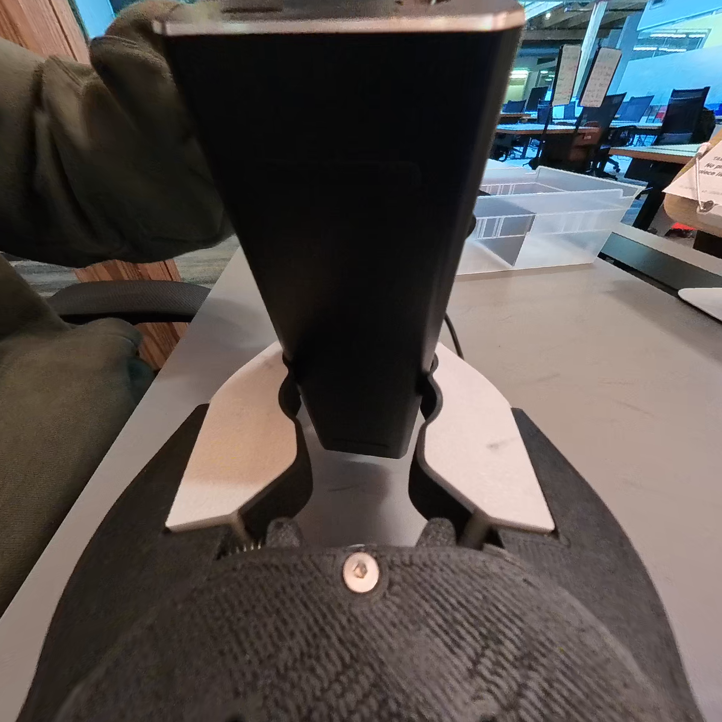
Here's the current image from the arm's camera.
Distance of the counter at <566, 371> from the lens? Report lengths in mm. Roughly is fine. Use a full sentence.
In this image, the depth of the counter at <566, 371> is roughly 269 mm.

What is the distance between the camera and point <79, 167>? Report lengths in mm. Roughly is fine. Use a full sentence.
In this image, the depth of point <79, 167> is roughly 230 mm.

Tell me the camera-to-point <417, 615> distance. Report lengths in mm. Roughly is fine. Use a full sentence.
The range from the camera to point <417, 615> is 45 mm.

